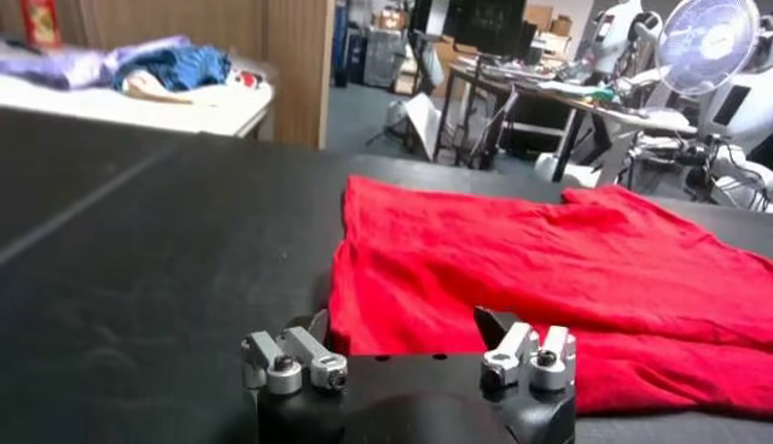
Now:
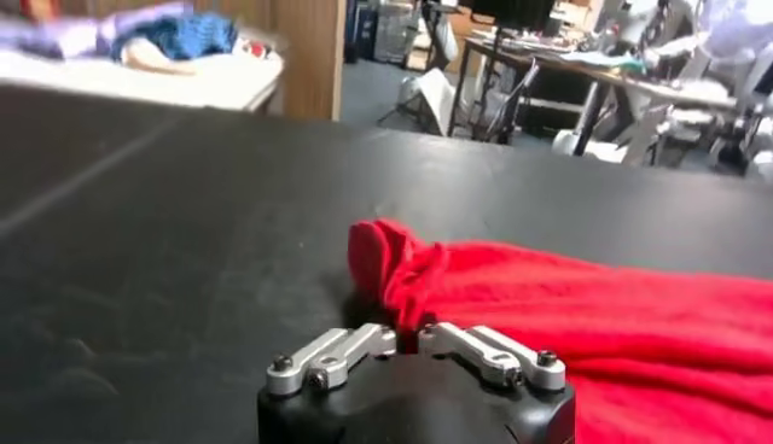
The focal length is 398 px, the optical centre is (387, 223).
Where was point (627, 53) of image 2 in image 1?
[601, 82]
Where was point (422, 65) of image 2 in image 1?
[408, 90]
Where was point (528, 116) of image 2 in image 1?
[512, 139]
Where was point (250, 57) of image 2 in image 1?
[242, 87]
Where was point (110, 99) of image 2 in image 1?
[114, 126]
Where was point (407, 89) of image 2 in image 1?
[395, 113]
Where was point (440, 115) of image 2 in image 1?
[426, 138]
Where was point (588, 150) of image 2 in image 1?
[568, 172]
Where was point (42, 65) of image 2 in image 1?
[50, 95]
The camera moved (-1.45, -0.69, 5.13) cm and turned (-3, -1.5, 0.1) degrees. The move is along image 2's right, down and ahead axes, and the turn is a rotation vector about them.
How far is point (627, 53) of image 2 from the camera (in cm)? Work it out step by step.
Match in image 1: (601, 82)
Lens distortion: small
Corrected for the turn = (601, 82) rotated by (3, 1.5, -0.1) degrees = (619, 55)
Disparity in x = 619 - 627 = -8 px, too small to triangulate
Depth by eye ≈ 244.4 cm
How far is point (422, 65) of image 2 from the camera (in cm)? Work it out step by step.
Match in image 1: (408, 90)
Lens distortion: small
Corrected for the turn = (408, 90) rotated by (3, 1.5, -0.1) degrees = (419, 66)
Disparity in x = 419 - 422 = -3 px, too small to triangulate
Depth by eye ≈ 567.1 cm
